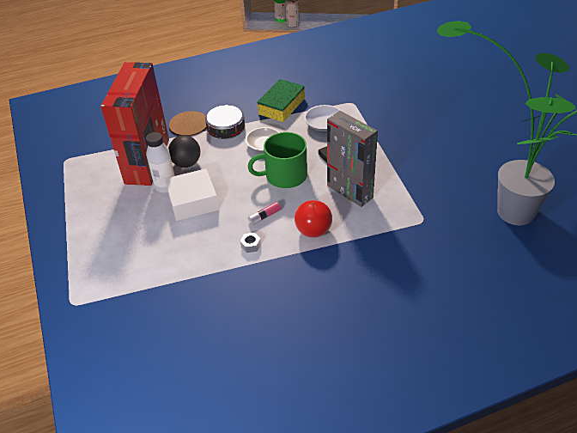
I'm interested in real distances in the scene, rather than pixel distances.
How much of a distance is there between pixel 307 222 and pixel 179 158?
0.326 meters

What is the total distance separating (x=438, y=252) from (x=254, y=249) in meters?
0.332

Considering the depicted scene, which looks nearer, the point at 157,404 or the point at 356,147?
the point at 157,404

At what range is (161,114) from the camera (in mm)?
1358

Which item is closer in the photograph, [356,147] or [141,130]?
[356,147]

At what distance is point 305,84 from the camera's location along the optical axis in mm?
1550

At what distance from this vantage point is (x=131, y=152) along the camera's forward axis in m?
1.257

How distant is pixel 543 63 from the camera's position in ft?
3.485

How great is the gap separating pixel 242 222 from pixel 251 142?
23.6 cm

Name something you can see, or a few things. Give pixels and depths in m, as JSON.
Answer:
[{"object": "nut", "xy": [248, 239], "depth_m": 1.188}, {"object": "bowl", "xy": [319, 116], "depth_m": 1.449}, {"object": "box", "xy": [134, 119], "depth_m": 1.200}]

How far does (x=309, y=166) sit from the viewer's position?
133.8 centimetres

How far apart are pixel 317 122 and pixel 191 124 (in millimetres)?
283

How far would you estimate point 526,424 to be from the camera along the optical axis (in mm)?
1659

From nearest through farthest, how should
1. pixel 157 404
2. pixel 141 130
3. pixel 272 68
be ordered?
pixel 157 404 → pixel 141 130 → pixel 272 68

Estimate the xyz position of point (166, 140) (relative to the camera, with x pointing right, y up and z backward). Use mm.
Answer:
(-264, 164, -1396)

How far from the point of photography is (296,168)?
126.4 cm

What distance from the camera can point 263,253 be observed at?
3.845ft

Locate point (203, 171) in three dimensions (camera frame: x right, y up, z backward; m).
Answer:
(-0.169, 0.089, -1.281)
